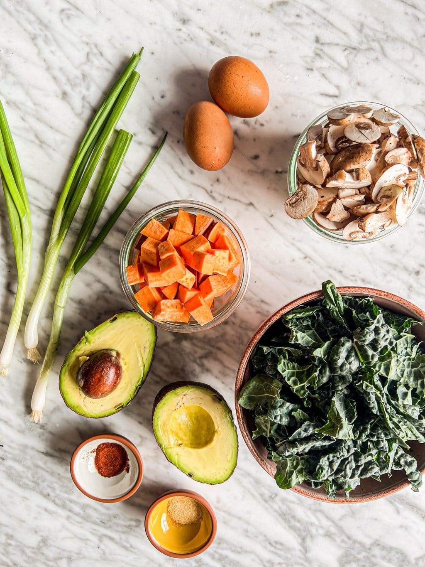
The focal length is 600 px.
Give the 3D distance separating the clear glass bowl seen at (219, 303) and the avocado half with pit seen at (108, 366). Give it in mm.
102 millimeters
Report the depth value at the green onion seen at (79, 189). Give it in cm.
49.8 centimeters
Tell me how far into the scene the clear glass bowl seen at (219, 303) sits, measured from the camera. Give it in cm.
49.1 centimeters
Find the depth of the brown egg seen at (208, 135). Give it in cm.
46.2 centimeters
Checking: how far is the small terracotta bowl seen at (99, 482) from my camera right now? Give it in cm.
51.8 centimeters
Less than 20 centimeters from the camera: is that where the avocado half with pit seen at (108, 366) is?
no
